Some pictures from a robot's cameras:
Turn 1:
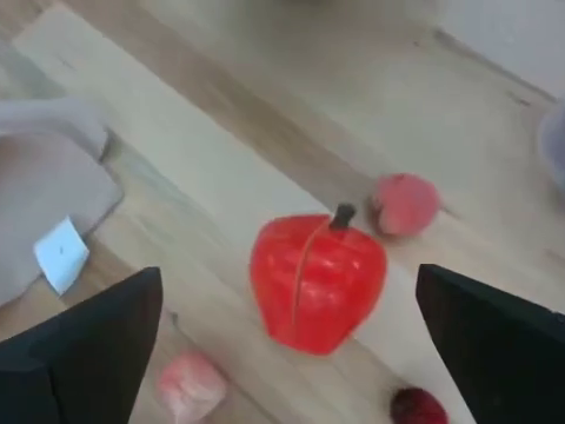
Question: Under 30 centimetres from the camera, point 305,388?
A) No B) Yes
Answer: B

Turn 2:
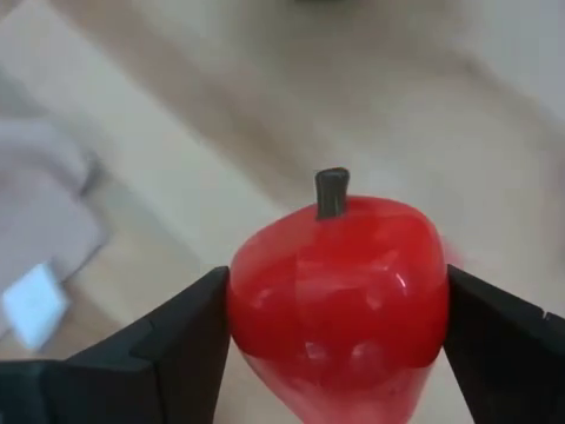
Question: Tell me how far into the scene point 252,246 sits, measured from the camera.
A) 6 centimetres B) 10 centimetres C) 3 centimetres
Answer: B

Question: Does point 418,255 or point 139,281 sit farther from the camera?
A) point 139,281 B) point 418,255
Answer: A

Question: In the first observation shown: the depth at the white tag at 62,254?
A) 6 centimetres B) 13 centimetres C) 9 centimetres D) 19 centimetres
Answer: D

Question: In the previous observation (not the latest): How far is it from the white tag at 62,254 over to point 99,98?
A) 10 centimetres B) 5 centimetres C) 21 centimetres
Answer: A

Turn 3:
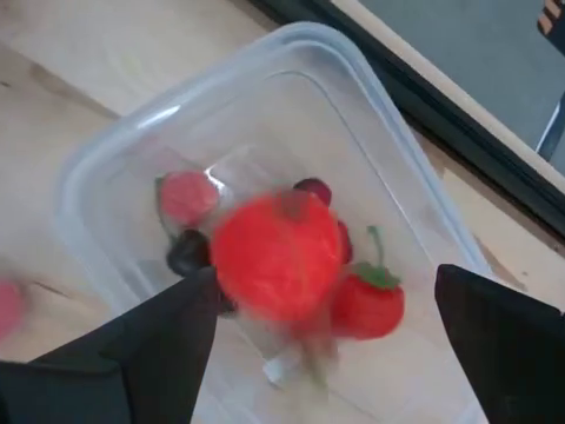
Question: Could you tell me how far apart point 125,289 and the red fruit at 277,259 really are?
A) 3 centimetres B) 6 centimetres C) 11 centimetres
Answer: B

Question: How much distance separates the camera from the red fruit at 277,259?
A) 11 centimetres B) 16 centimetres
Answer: B

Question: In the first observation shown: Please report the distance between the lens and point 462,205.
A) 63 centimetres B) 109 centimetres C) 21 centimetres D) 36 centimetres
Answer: C

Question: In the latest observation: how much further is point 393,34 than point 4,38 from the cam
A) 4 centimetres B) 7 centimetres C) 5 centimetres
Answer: C

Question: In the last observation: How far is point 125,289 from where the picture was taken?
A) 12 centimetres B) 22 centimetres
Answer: A

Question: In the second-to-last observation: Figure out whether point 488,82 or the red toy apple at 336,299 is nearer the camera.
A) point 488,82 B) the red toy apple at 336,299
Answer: B

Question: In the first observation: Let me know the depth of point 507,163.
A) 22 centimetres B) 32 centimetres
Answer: A

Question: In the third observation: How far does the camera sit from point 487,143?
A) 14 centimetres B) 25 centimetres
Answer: B

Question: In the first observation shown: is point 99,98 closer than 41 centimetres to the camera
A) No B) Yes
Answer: B

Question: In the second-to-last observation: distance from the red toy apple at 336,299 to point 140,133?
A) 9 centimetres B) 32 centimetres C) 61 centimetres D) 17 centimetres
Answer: D

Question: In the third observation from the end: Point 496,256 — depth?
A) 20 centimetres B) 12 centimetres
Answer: A

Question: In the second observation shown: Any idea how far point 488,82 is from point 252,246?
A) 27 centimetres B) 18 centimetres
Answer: B

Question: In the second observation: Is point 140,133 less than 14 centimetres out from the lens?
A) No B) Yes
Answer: A

